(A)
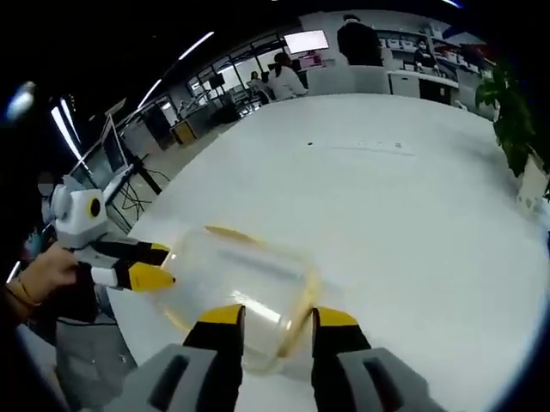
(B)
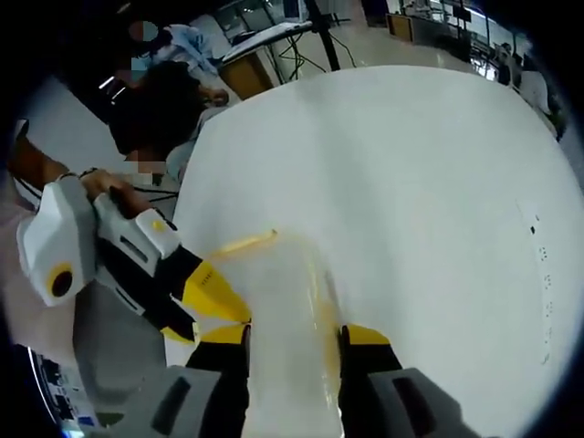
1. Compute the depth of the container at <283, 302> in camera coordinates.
Approximately 192 mm
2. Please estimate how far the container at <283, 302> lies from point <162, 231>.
Approximately 141 mm
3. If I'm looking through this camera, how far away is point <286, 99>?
Approximately 346 mm
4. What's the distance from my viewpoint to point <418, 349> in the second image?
Approximately 129 mm
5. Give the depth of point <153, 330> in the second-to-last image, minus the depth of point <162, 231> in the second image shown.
109 mm
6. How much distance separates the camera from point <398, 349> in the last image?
Approximately 137 mm
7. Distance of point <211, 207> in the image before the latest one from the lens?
Approximately 359 mm
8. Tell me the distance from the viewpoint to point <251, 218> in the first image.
Approximately 296 mm
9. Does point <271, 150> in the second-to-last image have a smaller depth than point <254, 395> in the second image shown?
Nope
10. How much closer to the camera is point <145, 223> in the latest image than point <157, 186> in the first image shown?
655 mm
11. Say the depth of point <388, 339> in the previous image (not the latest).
Approximately 121 mm
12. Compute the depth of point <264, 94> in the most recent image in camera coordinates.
Approximately 393 mm
